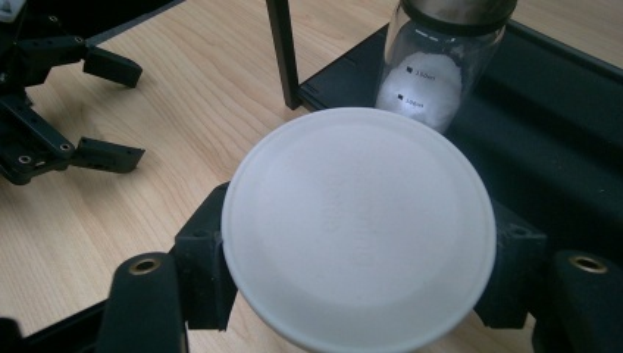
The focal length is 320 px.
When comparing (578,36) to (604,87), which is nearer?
(604,87)

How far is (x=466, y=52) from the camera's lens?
15.7 cm

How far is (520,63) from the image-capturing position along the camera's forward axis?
264 millimetres

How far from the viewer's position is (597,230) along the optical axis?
190 mm

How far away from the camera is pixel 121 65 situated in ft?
0.860

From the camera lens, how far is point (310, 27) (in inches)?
12.49

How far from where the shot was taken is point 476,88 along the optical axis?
0.251 m

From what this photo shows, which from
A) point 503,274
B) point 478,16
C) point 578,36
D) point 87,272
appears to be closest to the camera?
point 503,274

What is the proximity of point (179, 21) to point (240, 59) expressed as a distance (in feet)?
0.312

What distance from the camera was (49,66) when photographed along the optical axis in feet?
0.768

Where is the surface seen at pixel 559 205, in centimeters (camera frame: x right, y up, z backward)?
(15.6, -1.8, -19.9)

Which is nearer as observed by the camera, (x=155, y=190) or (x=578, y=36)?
(x=155, y=190)

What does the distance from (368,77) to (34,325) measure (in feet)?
0.911

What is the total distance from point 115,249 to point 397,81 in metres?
0.207

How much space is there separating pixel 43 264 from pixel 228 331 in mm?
131

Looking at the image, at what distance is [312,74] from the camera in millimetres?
283

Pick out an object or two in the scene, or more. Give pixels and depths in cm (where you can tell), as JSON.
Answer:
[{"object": "jar", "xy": [441, 62], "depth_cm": 16.3}, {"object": "white lid", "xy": [359, 224]}]

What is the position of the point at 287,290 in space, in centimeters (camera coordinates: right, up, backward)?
(-0.4, -2.0, -5.6)
